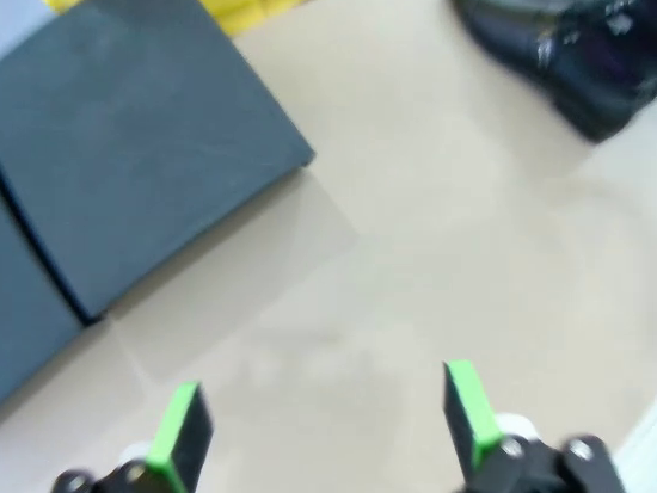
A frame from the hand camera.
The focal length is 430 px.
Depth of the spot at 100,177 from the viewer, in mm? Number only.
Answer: 295
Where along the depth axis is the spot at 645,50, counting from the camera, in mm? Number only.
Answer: 337
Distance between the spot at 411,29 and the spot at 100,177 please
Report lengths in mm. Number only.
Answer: 357
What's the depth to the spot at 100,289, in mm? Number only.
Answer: 290
